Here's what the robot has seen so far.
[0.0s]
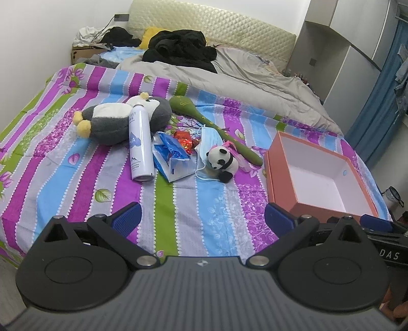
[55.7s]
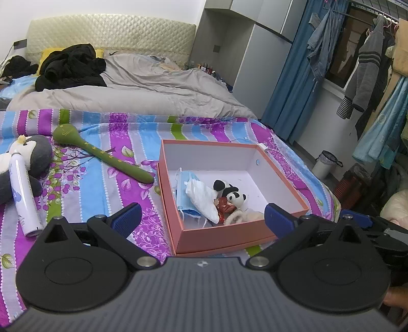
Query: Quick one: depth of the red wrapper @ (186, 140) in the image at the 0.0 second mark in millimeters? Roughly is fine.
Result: 581 mm.
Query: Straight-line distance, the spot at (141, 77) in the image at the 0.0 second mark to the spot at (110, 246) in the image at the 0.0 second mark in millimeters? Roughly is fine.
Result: 834 mm.
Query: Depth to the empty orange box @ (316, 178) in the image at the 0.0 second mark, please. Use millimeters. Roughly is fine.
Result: 636 mm.
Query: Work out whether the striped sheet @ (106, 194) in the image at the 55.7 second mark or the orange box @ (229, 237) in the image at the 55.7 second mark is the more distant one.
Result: The striped sheet.
